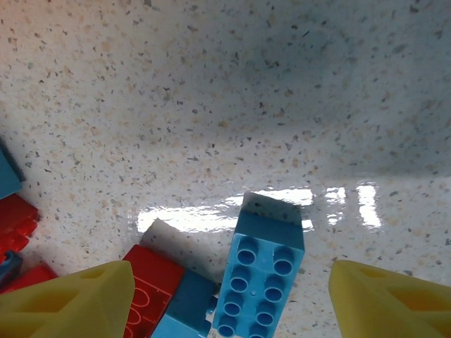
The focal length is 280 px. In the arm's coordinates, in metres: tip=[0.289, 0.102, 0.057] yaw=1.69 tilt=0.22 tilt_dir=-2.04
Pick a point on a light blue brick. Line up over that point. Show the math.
Light blue brick: at (261, 278)
Spot straight below the gripper: (243, 225)
Gap right in the picture ≈ 0.009 m
Gap up in the picture ≈ -0.026 m
Picture right, in the arm's axes = (cos(yaw), sin(yaw)) = (cos(1.69), sin(1.69)) = (-0.119, 0.993)
Picture up, in the arm's axes = (-sin(yaw), cos(yaw)) = (-0.993, -0.119)
Move = gap right × picture right + gap up × picture up = 0.009 × (-0.119, 0.993) + (-0.026) × (-0.993, -0.119) = (0.025, 0.012) m
New position = tip + move = (0.289, 0.102) + (0.025, 0.012) = (0.314, 0.114) m
Distance to move = √(0.025² + 0.012²) = 0.028 m
Lined up before moving (within 0.02 m)? 0.028 ≥ 0.02, so no
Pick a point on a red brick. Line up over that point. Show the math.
Red brick: at (151, 282)
Spot straight below the gripper: (243, 225)
Gap right in the picture ≈ -0.045 m
Gap up in the picture ≈ -0.035 m
Picture right, in the arm's axes = (cos(yaw), sin(yaw)) = (cos(1.69), sin(1.69)) = (-0.119, 0.993)
Picture up, in the arm's axes = (-sin(yaw), cos(yaw)) = (-0.993, -0.119)
Move = gap right × picture right + gap up × picture up = -0.045 × (-0.119, 0.993) + (-0.035) × (-0.993, -0.119) = (0.040, -0.041) m
New position = tip + move = (0.289, 0.102) + (0.040, -0.041) = (0.329, 0.061) m
Distance to move = √(0.040² + (-0.041)²) = 0.057 m
Lined up before moving (within 0.02 m)? 0.057 ≥ 0.02, so no
